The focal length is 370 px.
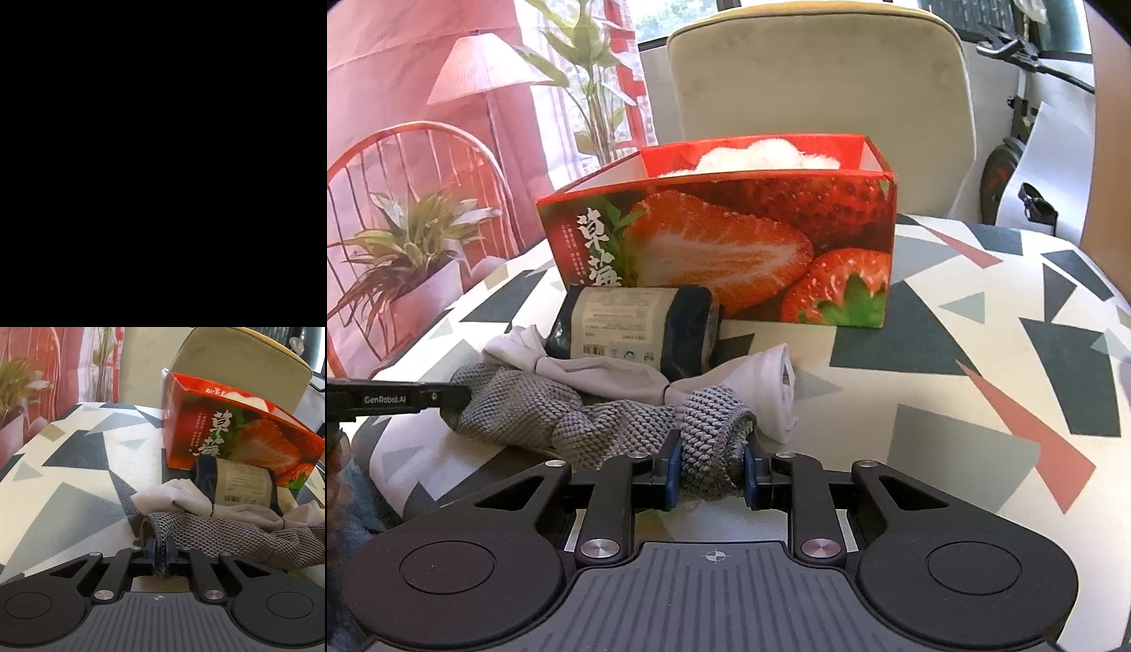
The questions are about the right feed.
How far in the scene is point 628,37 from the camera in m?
0.684

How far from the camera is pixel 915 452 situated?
0.192 metres

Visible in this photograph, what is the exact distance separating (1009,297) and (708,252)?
0.999 feet

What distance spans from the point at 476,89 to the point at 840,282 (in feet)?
2.095

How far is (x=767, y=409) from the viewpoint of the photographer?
0.195 m

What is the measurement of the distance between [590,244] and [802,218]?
0.603 feet

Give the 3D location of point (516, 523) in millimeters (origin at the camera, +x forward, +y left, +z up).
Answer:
(59, 37, -33)

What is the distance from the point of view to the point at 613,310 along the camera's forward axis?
282mm

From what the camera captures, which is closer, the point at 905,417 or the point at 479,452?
the point at 905,417

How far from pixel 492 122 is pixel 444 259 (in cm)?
25.5

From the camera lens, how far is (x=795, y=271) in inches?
10.77

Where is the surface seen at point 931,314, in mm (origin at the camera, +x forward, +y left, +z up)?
(289, -193, 32)

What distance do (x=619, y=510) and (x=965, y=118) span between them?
0.581m

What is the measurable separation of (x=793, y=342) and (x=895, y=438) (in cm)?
11.5

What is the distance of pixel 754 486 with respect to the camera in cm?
9.3

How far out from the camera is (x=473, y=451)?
0.795 ft

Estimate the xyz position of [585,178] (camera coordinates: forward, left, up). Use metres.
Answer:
(0.365, 0.137, 0.191)

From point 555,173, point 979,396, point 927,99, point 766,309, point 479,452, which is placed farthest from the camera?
point 555,173

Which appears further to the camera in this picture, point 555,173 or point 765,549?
point 555,173

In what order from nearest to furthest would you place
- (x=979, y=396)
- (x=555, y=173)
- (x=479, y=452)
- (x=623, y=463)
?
1. (x=623, y=463)
2. (x=979, y=396)
3. (x=479, y=452)
4. (x=555, y=173)

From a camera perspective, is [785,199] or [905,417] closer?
[905,417]

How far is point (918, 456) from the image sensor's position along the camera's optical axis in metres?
0.189

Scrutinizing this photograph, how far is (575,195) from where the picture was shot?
28.5 centimetres
